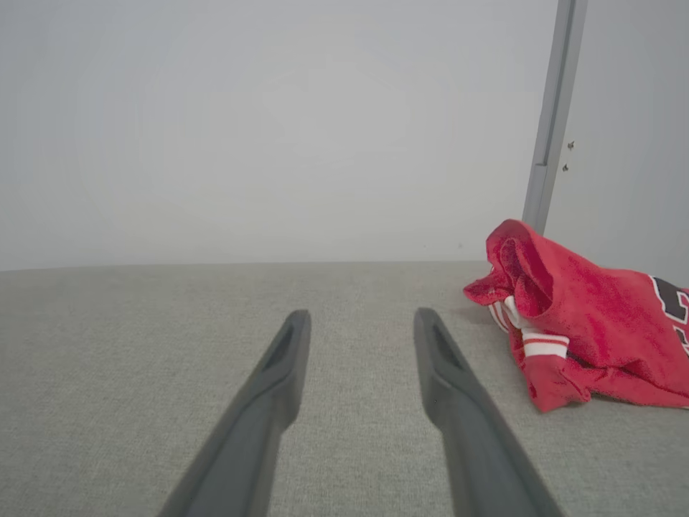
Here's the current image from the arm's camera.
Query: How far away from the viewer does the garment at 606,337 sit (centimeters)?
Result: 24.5 centimeters, roughly.
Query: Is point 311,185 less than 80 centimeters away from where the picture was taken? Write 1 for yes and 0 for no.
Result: 1
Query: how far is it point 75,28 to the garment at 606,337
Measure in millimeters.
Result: It's about 761 millimeters.
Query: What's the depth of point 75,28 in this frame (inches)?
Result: Somewhere near 20.4 inches.
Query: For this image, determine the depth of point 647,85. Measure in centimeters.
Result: 54.6 centimeters, roughly.
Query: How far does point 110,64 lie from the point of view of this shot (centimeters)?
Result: It's about 54.9 centimeters away.
